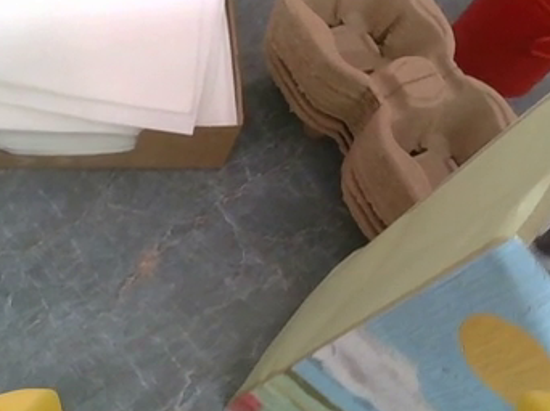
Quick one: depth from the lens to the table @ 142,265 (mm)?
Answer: Roughly 391 mm.
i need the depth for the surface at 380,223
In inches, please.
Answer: Roughly 15.1 in.
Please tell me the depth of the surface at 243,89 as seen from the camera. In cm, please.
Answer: Roughly 46.8 cm.
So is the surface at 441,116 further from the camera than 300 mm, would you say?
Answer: Yes.
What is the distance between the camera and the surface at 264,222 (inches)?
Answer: Roughly 16.8 in.
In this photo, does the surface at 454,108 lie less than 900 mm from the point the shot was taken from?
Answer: Yes.
